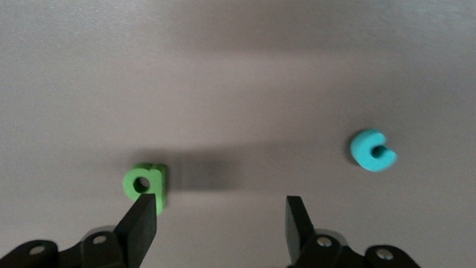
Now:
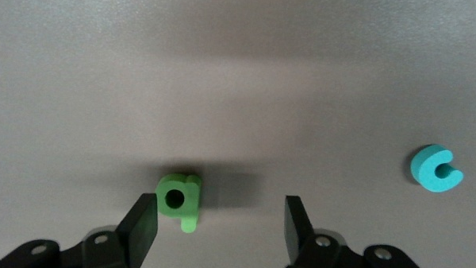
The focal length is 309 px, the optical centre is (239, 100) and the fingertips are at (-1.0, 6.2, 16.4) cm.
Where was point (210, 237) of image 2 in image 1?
[178, 218]
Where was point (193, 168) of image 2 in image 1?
[166, 156]
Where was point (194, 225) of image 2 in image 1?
[161, 207]
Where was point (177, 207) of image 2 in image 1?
[143, 191]
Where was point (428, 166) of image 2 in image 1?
[365, 148]
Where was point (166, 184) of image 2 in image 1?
[134, 172]
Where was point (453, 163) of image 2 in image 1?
[387, 145]
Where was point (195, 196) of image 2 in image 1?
[160, 182]
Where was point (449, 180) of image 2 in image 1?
[384, 160]
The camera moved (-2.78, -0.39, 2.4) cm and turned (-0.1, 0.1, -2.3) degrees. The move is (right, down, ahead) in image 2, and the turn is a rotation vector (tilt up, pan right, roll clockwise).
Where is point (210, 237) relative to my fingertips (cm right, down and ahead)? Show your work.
Match in image 1: (178, 218)
Lens distortion: small
Without the rotation = (178, 218) rotated by (0.1, -0.1, 2.3) degrees = (173, 215)
Shift in x = 173 - 210 = -37 px
Pixels from centre = 173 - 239 = -66 px
Depth = (focal length * move right - pixels from centre * move ahead) / shift = (309 * (-2.78) - (-66) * 2.4) / (-37) = (-859.02 - (-158.4)) / (-37) = -700.62 / (-37) = 18.9 cm
Right of the camera = (x - centre x) * depth / focal length = (210 - 239) * 18.9 / 309 = -1.8 cm
Down from the camera = (y - centre y) * depth / focal length = (237 - 100) * 18.9 / 309 = 8.4 cm
Offset = (right, down, depth) - fingertips = (-1.8, 8.4, 18.9) - (-1.0, 6.2, 16.4) = (-0.8, 2.2, 2.5) cm
Is that point where the fingertips would close? no
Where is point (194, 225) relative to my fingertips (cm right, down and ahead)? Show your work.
Match in image 1: (161, 207)
Lens distortion: small
Without the rotation = (161, 207) rotated by (0.1, -0.1, 2.3) degrees = (156, 203)
Shift in x = 156 - 194 = -38 px
Pixels from centre = 156 - 239 = -83 px
Depth = (focal length * move right - pixels from centre * move ahead) / shift = (309 * (-2.78) - (-83) * 2.4) / (-38) = (-859.02 - (-199.2)) / (-38) = -659.82 / (-38) = 17.4 cm
Right of the camera = (x - centre x) * depth / focal length = (194 - 239) * 17.4 / 309 = -2.5 cm
Down from the camera = (y - centre y) * depth / focal length = (225 - 100) * 17.4 / 309 = 7.0 cm
Offset = (right, down, depth) - fingertips = (-2.5, 7.0, 17.4) - (-1.0, 6.2, 16.4) = (-1.5, 0.8, 1.0) cm
Is that point where the fingertips would close? maybe
